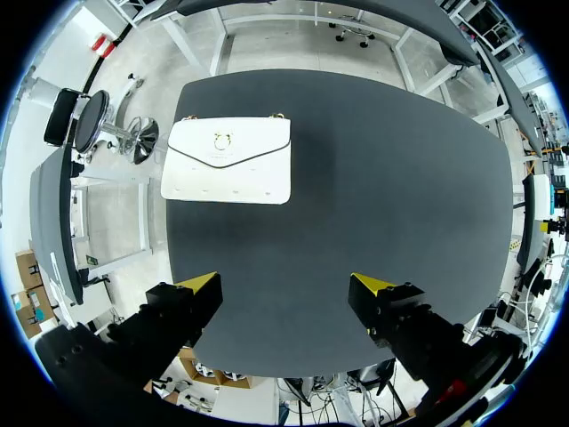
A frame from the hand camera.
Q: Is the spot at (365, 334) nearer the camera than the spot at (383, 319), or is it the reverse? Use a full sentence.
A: Depth-wise, of the spot at (365, 334) and the spot at (383, 319), the nearer is the spot at (383, 319).
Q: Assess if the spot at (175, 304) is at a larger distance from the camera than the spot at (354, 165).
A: No.
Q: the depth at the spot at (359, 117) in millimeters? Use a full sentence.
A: In this image, the depth of the spot at (359, 117) is roughly 311 mm.
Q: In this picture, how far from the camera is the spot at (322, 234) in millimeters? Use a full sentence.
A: The distance between the lens and the spot at (322, 234) is 318 mm.
